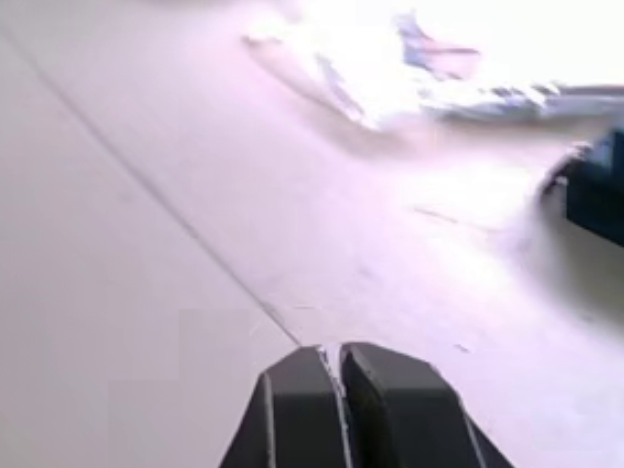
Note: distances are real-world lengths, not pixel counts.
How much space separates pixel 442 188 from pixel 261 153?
92mm

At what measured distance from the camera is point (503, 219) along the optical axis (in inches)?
16.57

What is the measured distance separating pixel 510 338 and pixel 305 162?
0.147m

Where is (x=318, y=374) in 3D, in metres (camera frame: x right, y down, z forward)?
(0.001, 0.013, 0.082)

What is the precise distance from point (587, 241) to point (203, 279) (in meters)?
0.185

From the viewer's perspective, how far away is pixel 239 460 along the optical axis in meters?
0.073

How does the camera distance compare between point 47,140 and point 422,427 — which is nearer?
point 422,427

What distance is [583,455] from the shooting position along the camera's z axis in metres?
0.295

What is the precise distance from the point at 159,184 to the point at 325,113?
121 millimetres

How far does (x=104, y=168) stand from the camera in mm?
410

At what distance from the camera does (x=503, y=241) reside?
0.404 metres

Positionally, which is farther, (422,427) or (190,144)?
(190,144)

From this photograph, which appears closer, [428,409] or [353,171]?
[428,409]

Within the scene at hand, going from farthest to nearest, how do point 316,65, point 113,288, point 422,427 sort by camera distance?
point 316,65
point 113,288
point 422,427

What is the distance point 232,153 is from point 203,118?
39 millimetres

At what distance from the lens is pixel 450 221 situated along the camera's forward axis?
41.2 centimetres

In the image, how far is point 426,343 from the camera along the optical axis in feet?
1.097

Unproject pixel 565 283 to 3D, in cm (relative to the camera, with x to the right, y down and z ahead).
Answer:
(11.0, 2.2, 38.4)

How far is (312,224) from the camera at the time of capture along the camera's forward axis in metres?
0.394

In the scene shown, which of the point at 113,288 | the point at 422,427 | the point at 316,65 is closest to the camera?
the point at 422,427

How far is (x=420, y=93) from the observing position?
499mm

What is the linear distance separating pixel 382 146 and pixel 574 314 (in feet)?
0.477

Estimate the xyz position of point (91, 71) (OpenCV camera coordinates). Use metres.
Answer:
(-0.126, -0.091, 0.496)
